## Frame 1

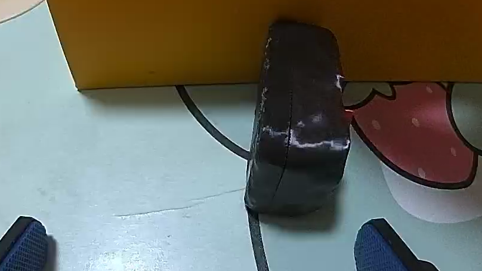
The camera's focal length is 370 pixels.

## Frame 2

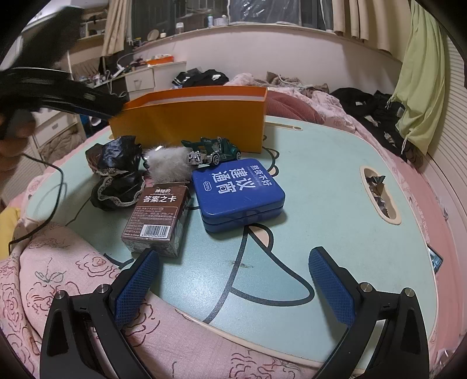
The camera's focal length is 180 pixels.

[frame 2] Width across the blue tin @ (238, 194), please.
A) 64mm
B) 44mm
A) 64mm
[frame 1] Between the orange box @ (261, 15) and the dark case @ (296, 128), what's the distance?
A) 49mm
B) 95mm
A) 49mm
